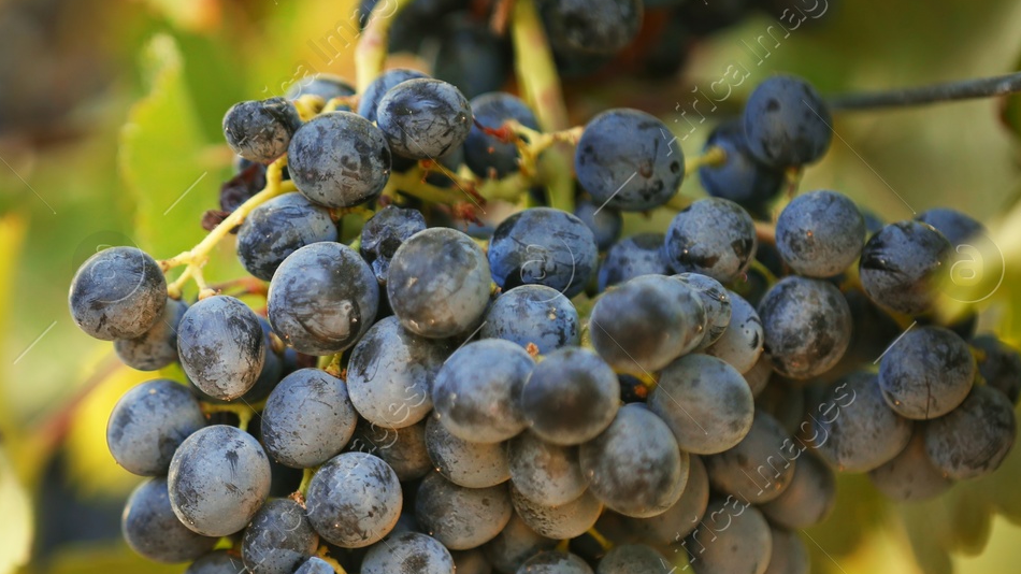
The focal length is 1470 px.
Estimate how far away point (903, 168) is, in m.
0.26
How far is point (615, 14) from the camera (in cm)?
21.7
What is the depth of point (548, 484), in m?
0.17
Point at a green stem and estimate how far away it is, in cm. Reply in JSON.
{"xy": [543, 95], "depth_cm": 21.4}
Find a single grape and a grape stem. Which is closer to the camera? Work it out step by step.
Single grape: at (647, 324), depth ≈ 16.4 cm
Grape stem: at (984, 86), depth ≈ 19.7 cm
Depths: 16.4 < 19.7
Answer: single grape
